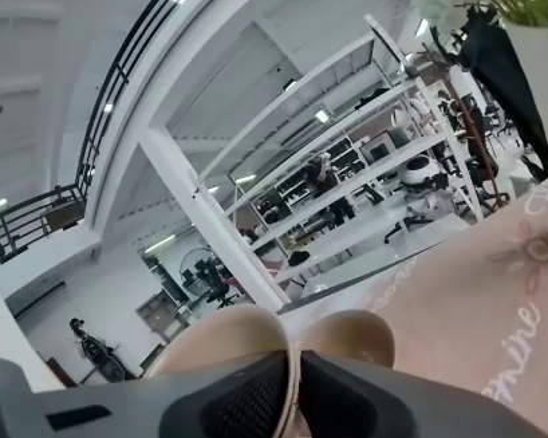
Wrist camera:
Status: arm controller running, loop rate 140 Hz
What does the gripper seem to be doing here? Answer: It seems to be handling one of the tan cup-like objects.
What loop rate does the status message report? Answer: The reported loop rate is 140 Hz.
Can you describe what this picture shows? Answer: A tilted view from a gripper shows tan, rounded cup-like objects close to its dark jaws, with a printed pinkish surface to the right and a bright white workshop or office with shelves, office chairs and an upper railing behind.
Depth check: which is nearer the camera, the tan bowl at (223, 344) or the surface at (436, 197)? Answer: the tan bowl at (223, 344)
